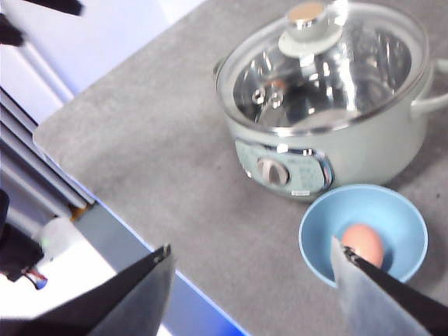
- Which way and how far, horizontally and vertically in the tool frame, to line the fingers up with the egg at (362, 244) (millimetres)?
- right 109 millimetres, down 111 millimetres
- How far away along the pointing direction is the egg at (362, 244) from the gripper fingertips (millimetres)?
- 193 millimetres
